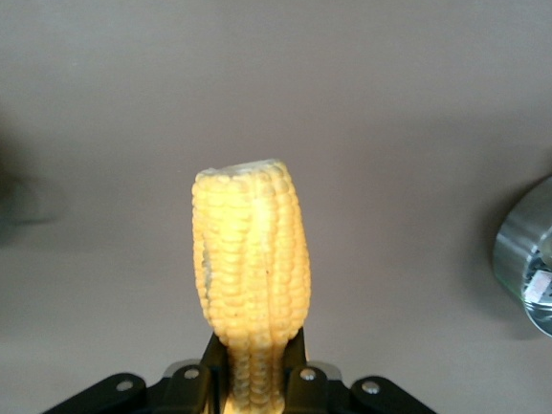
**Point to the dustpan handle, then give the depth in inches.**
Can't see any dustpan handle

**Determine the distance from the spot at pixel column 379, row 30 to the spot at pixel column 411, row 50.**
1.8 inches

